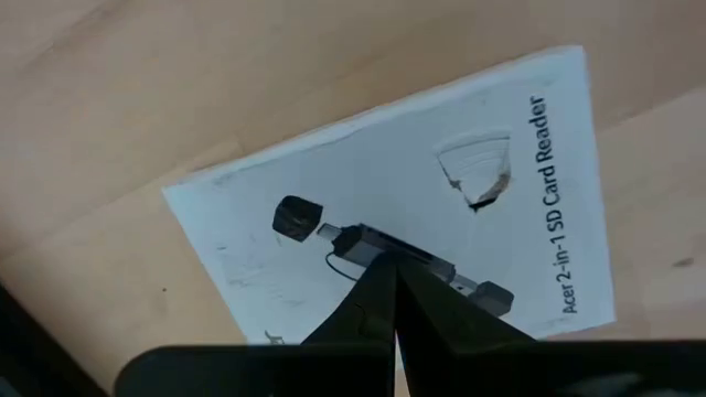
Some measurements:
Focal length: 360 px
the white card-reader package near (408, 189) depth from viewpoint ... 10.0 cm
the point at (76, 133) depth from viewpoint ... 11.3 cm
the point at (376, 291) depth from viewpoint ... 7.8 cm
the point at (1, 240) depth from viewpoint ... 13.0 cm
the point at (570, 163) depth from viewpoint ... 9.5 cm
the point at (201, 51) depth from viewpoint ... 10.2 cm
the point at (1, 240) to the white card-reader package near (408, 189) dist ... 14.9 cm
camera-to-point at (284, 274) distance ... 11.5 cm
